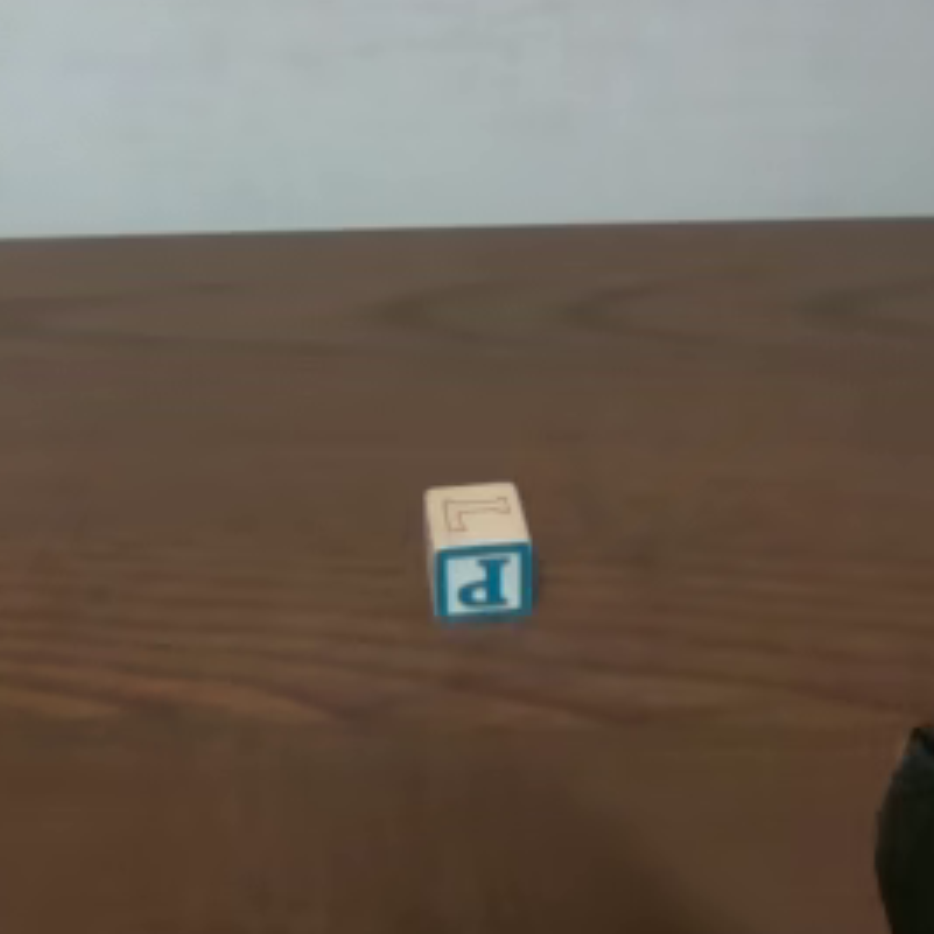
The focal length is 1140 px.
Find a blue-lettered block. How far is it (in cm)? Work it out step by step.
Pixel: (477, 522)
Edges: (474, 488), (486, 617)
Size in the image = sqrt((486 - 474)^2 + (617 - 488)^2) = 130 px
Physical size: about 4.0 cm
Distance from the camera = focal length * physical size / size in the image = 1140 * 4.0 / 130 = 35.1 cm
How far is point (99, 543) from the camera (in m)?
0.402
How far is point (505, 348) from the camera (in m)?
0.502
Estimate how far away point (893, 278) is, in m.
0.537
